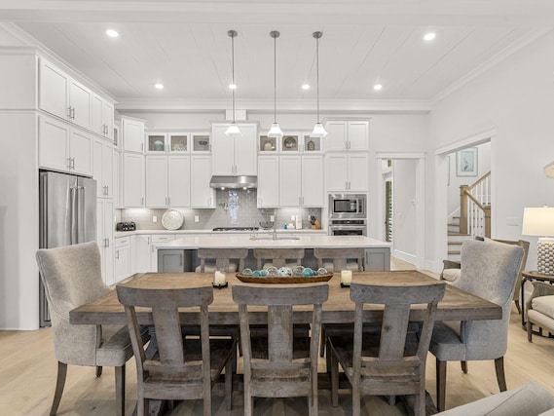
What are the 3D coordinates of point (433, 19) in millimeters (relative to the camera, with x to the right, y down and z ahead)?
(1477, -1769, 3192)

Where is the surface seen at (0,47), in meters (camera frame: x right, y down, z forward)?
(-2.81, -1.63, 3.49)

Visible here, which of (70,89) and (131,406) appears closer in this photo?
(131,406)

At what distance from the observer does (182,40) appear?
406 cm

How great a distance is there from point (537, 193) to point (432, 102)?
3.02 meters

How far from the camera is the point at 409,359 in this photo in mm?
1766

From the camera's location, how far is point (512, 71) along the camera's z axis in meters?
4.28

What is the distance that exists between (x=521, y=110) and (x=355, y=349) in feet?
13.1

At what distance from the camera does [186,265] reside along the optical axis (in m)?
3.67

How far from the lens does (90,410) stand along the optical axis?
219cm

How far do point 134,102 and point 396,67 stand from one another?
14.8ft

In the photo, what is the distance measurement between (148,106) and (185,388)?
5581 millimetres

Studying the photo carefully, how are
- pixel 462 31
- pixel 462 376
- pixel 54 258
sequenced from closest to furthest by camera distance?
pixel 54 258 < pixel 462 376 < pixel 462 31

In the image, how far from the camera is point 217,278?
2.28m

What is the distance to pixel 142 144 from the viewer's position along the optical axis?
20.1 feet

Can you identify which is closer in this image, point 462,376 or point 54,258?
point 54,258

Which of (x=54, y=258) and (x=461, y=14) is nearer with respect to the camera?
(x=54, y=258)

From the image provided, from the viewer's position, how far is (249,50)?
4332mm

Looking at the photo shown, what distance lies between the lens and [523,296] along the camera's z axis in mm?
3768

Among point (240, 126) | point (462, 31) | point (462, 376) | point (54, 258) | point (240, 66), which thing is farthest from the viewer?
point (240, 126)

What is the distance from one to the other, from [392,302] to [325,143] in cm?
481

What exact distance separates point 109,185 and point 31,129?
1.59 meters

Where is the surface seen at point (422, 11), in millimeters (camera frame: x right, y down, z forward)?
(1332, -1804, 3111)
